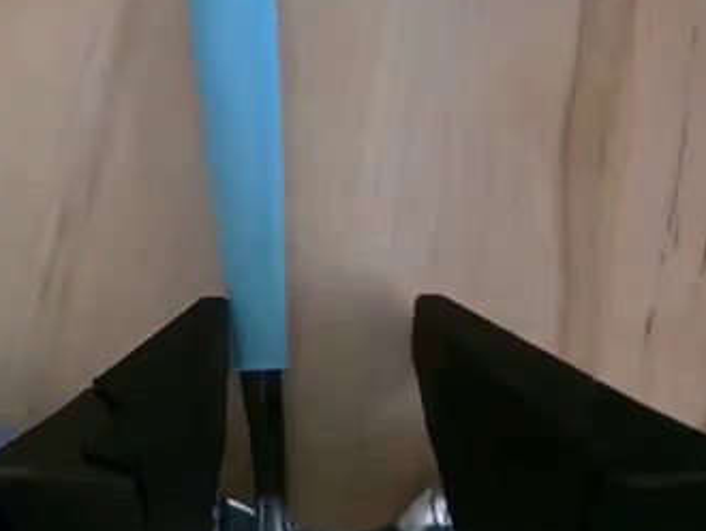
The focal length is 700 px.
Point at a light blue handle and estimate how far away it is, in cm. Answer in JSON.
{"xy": [234, 1], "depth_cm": 11.1}
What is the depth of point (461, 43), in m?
0.119
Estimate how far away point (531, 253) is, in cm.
11.1
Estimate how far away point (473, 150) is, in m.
0.115
